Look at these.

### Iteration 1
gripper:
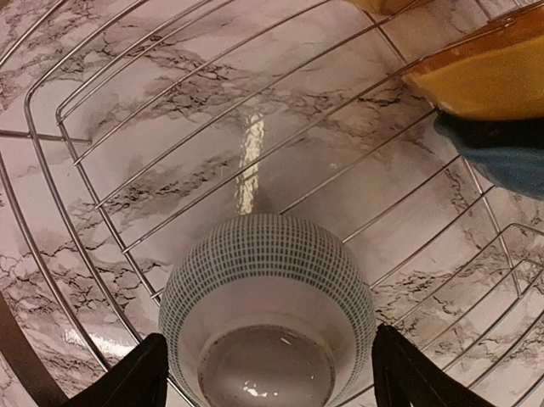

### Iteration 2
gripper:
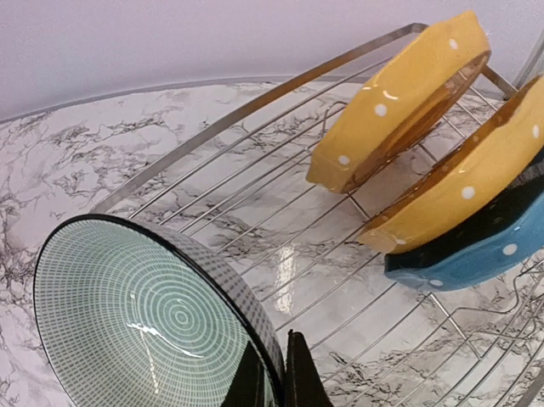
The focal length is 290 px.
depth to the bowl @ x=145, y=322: 12.5 centimetres
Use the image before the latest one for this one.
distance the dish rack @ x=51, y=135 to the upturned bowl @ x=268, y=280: 18.9 centimetres
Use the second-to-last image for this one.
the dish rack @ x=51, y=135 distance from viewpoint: 17.2 centimetres
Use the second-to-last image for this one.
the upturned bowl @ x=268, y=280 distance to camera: 9.9 centimetres
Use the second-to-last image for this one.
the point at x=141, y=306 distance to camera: 17.1 centimetres
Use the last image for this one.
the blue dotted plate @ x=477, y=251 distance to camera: 11.3 centimetres
